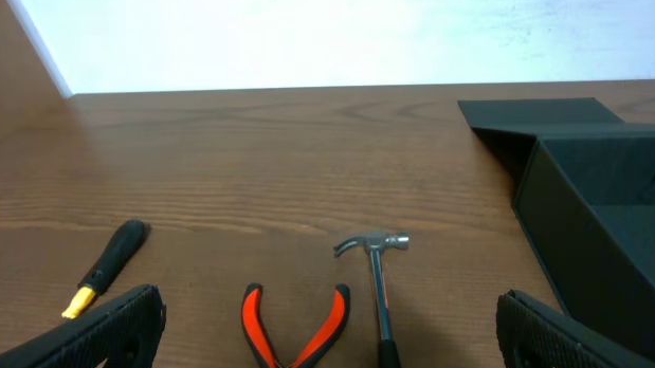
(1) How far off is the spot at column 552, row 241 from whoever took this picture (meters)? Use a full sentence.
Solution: Measured from the camera, the spot at column 552, row 241 is 0.268 m away.
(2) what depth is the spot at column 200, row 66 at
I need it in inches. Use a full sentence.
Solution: In this image, the depth of the spot at column 200, row 66 is roughly 23.6 in.
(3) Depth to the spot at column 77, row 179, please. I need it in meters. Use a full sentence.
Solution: Measured from the camera, the spot at column 77, row 179 is 0.428 m away.
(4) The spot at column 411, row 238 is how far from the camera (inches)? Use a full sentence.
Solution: The camera sees the spot at column 411, row 238 at a depth of 12.4 in.
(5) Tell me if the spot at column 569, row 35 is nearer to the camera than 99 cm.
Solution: yes
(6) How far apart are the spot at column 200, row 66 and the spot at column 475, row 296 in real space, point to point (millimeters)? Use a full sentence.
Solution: From the spot at column 200, row 66 to the spot at column 475, row 296 it is 558 mm.
